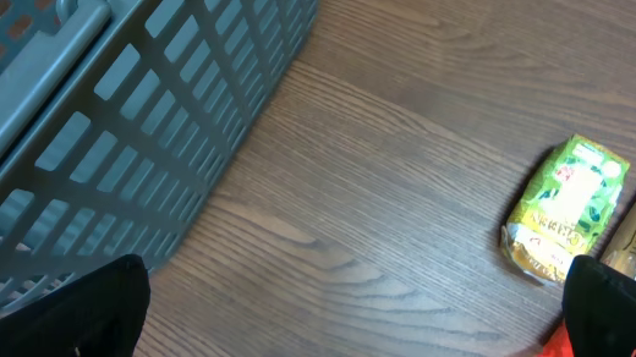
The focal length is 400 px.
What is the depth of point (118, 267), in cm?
8.6
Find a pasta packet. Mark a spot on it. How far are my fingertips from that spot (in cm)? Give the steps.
Where the fingertips would meet: at (344, 278), depth ≈ 9.5 cm
Pasta packet: at (555, 226), depth ≈ 34.5 cm
Ahead = object depth - fingertip depth = 34.5 - 9.5 = 25.0 cm
Right of the fingertips ≈ 18.2 cm
Down from the fingertips ≈ 4.4 cm
Straight-line distance = √(ahead² + right² + down²) = √(25.0² + 18.2² + 4.4²) = 31.2 cm
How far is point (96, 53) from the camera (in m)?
0.143
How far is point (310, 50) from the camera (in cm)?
45.1
